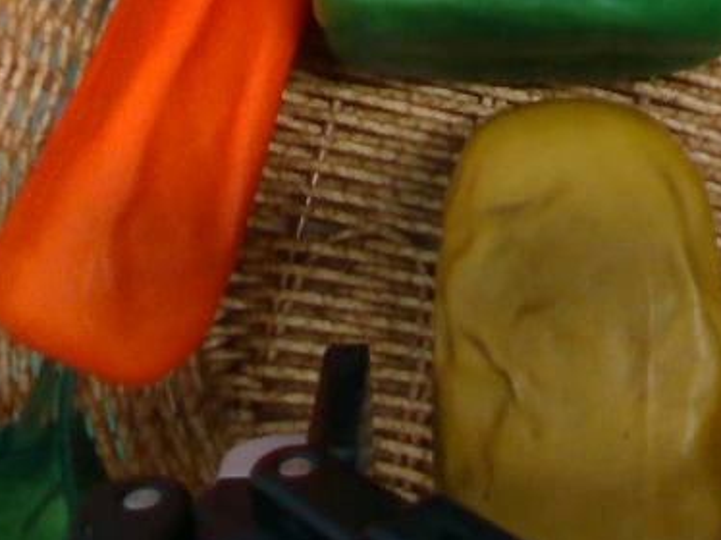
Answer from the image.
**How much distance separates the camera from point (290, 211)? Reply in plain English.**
Its depth is about 25.1 cm.

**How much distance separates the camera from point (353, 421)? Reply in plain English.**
Its depth is about 15.5 cm.

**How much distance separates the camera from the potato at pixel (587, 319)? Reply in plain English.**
Its depth is about 18.3 cm.

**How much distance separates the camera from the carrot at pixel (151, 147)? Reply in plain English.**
Its depth is about 21.2 cm.

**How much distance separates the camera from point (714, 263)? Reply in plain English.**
Its depth is about 18.4 cm.

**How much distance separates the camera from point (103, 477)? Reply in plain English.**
Its depth is about 23.5 cm.

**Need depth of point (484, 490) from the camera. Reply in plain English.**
It's about 18.3 cm away.

